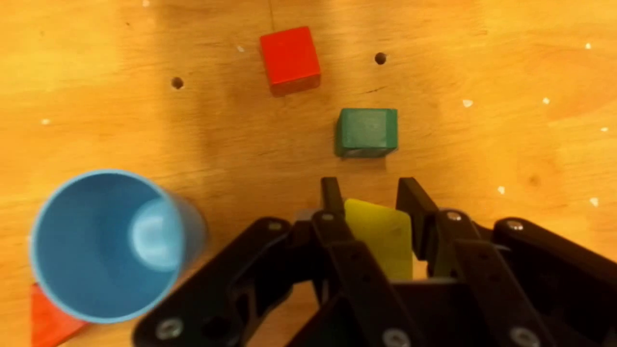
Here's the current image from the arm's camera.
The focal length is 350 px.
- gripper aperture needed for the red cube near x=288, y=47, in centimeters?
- 3.8 cm.
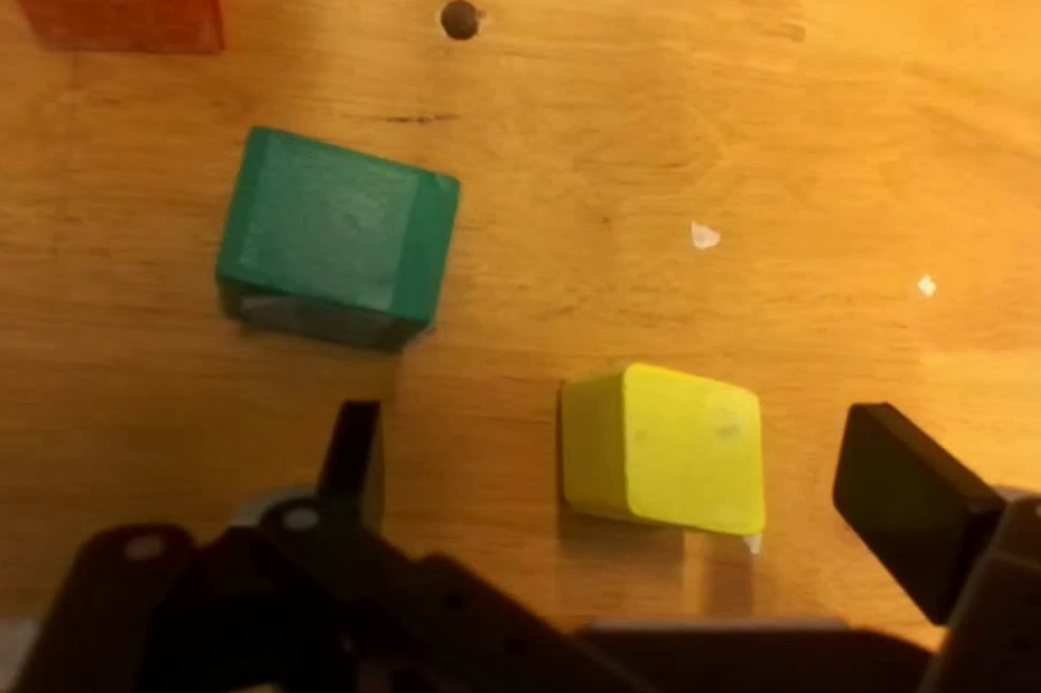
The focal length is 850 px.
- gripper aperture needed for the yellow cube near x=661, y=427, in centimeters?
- 2.9 cm.
